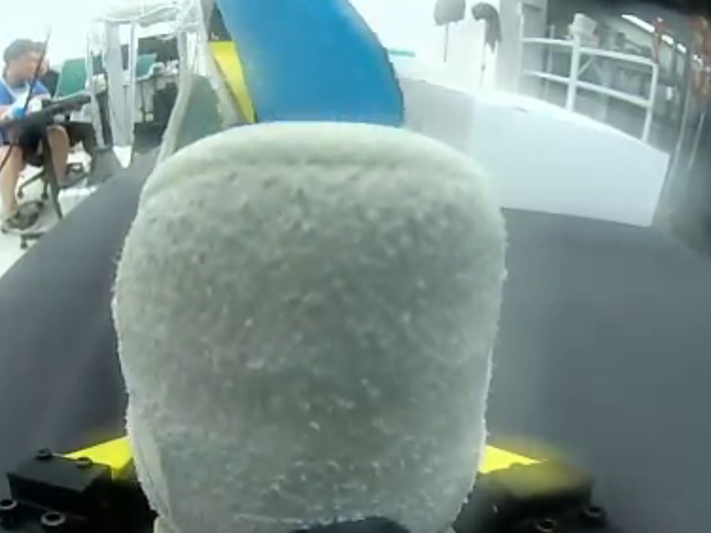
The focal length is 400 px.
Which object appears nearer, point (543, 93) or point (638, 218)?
point (638, 218)

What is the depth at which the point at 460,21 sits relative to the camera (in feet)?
12.594

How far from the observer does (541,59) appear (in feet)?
13.467

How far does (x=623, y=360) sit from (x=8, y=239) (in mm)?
2759

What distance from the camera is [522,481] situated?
7.2 cm

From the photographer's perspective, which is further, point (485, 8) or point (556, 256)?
point (485, 8)

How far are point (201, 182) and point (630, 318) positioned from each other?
280 millimetres

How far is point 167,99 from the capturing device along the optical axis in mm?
3399

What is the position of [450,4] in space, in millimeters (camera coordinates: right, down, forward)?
(1141, -2900, 3664)

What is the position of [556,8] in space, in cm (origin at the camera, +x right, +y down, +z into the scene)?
(259.7, -320.4, 374.1)

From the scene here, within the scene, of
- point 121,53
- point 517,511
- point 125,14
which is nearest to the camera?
point 517,511

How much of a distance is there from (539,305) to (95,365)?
24.9cm

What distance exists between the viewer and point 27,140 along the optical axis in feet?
5.340

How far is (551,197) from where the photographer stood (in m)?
0.371

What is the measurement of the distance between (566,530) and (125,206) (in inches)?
14.72

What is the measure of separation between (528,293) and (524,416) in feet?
0.347

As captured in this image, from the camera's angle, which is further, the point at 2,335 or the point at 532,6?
the point at 532,6

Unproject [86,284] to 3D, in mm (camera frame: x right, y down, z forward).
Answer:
(-166, 9, 207)

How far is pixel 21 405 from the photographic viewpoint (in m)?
0.123

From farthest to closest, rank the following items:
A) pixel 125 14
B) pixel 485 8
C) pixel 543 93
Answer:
pixel 543 93 → pixel 485 8 → pixel 125 14

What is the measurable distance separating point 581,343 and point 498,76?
4890 millimetres

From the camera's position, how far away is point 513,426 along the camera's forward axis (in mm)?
149

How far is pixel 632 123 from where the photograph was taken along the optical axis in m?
2.970
